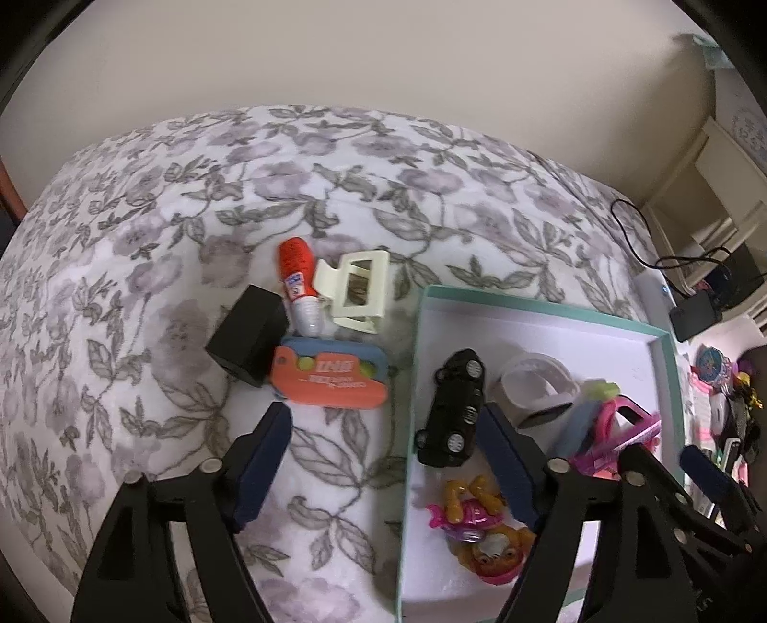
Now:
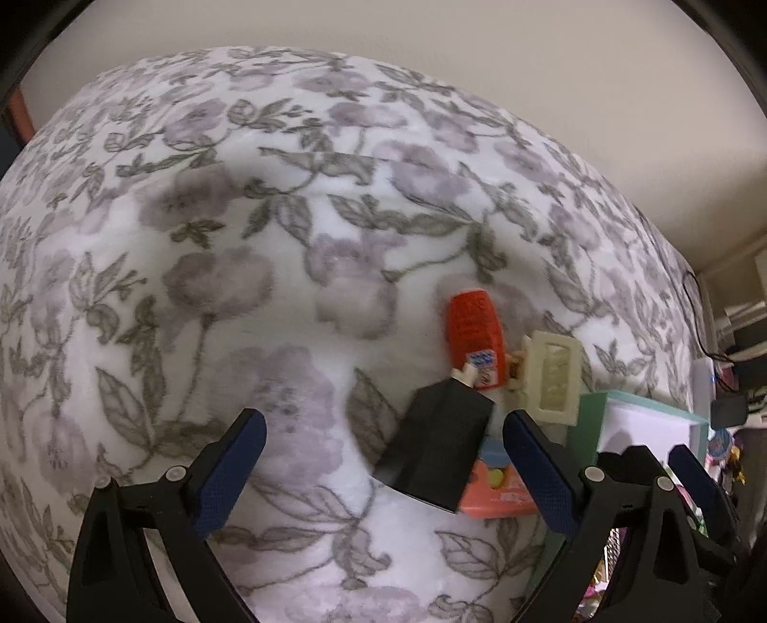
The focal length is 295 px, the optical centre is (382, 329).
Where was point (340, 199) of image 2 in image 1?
[221, 212]
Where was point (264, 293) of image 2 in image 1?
[176, 275]
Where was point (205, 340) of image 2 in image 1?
[145, 307]
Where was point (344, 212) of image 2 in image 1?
[223, 219]
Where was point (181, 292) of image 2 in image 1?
[135, 285]
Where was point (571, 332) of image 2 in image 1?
[411, 257]
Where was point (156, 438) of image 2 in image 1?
[116, 369]
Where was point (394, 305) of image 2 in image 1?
[248, 265]
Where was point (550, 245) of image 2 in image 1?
[391, 198]
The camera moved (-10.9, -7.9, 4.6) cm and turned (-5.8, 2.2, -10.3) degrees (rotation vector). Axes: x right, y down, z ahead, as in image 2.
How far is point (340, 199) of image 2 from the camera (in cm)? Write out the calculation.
Match in image 1: (221, 212)
Lens distortion: too large to triangulate
Depth by eye ≈ 16.7 cm
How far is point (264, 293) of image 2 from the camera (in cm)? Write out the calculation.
Match in image 1: (176, 275)
Lens distortion: too large to triangulate
Depth by eye ≈ 14.4 cm
